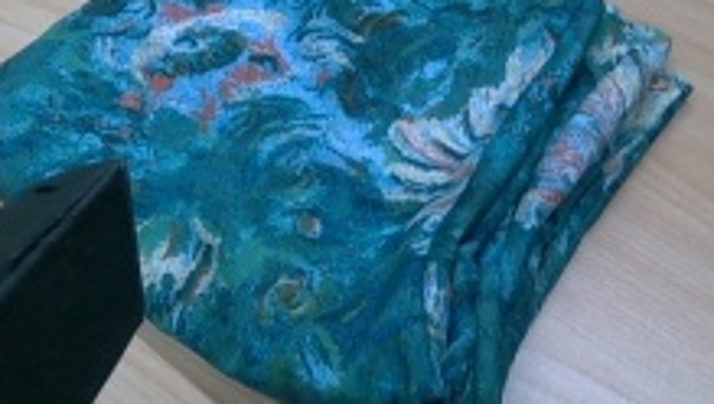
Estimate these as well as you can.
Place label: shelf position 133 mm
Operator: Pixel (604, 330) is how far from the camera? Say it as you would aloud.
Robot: twenty-three centimetres
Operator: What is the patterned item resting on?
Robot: It is resting on a light wood-look surface.
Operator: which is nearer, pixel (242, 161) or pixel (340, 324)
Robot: pixel (340, 324)
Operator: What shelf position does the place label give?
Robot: The label gives a shelf position of 133 mm.
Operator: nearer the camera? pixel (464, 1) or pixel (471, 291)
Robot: pixel (471, 291)
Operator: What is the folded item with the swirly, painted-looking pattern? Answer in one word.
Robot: Cloth
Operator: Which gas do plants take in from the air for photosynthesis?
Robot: Carbon dioxide
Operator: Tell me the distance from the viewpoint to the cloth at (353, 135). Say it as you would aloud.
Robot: twenty-five centimetres
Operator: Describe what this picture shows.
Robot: A folded teal and blue cloth with a swirling, painterly pattern lies on a pale wooden surface, with a dark gripper part at the left edge.
